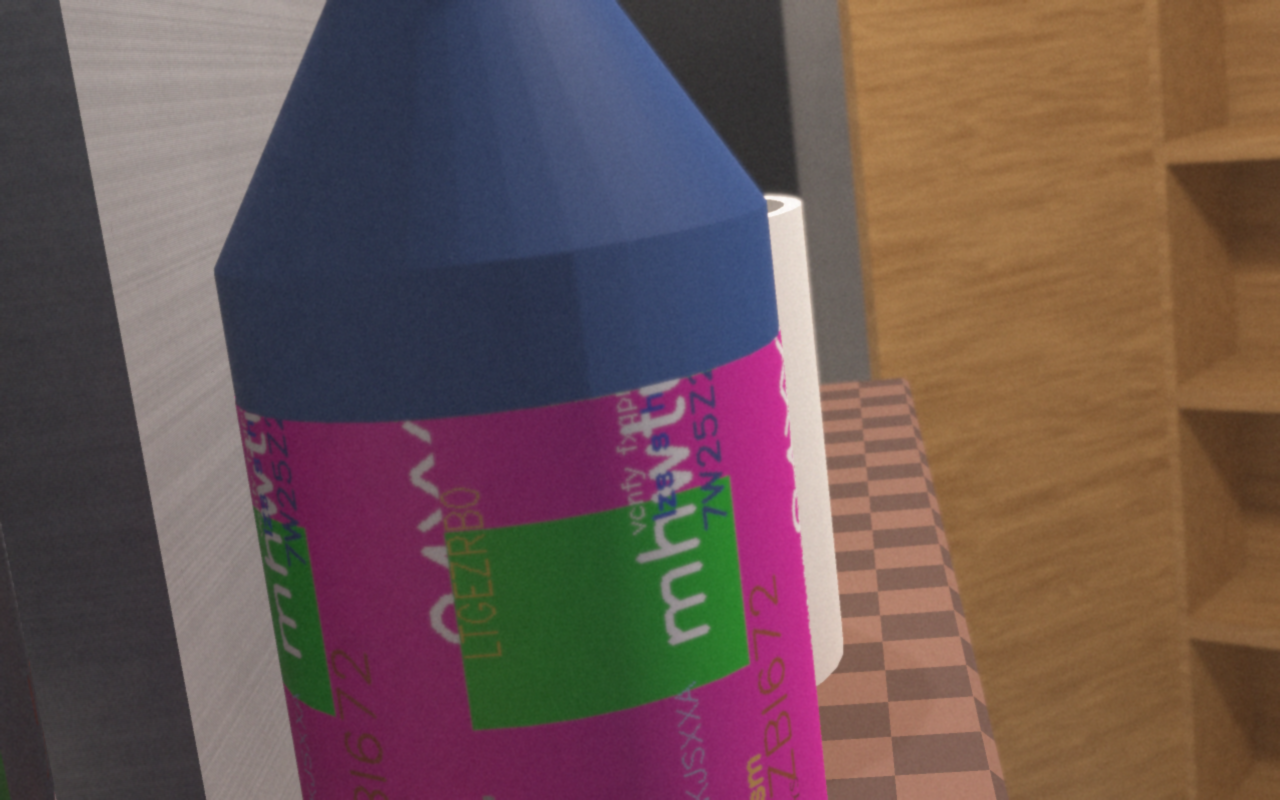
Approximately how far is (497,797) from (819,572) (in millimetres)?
146

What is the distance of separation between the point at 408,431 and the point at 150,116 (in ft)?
0.336

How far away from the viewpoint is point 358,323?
0.496ft

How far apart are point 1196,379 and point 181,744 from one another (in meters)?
1.337

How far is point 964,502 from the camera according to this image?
132.3 centimetres

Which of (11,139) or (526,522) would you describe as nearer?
(526,522)

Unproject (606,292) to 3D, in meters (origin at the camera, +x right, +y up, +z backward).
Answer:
(-0.003, 0.010, -0.152)

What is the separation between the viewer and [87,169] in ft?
0.670

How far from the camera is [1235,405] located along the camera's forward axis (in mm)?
1382

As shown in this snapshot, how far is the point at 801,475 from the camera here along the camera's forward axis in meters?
0.290

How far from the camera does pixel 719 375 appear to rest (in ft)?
0.526

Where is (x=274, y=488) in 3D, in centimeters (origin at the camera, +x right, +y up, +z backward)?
(-3.7, -0.9, -16.4)

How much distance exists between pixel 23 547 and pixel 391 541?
3.24 inches

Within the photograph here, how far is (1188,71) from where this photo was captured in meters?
1.405

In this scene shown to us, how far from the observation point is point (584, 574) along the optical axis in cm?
15.5

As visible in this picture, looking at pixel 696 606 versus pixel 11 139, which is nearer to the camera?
pixel 696 606

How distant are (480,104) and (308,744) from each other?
2.76 inches

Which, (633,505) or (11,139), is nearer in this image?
(633,505)

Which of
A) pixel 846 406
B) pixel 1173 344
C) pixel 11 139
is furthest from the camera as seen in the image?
pixel 1173 344

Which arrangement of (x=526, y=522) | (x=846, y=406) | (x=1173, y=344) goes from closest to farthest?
(x=526, y=522) < (x=846, y=406) < (x=1173, y=344)

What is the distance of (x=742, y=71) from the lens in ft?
9.239

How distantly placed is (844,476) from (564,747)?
28.6cm

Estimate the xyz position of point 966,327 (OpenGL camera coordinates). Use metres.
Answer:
(0.262, 0.058, -1.301)
